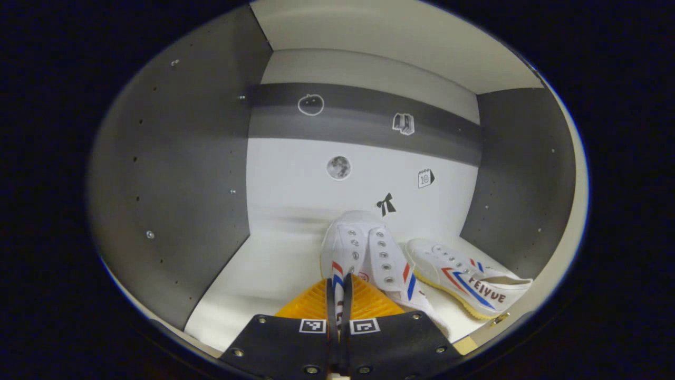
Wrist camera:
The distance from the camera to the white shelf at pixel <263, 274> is 0.21 metres.
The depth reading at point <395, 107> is 0.27 metres.
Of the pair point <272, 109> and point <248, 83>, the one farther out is point <272, 109>.
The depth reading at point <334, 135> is 0.28 metres.
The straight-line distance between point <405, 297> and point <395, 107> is 0.33 metres.
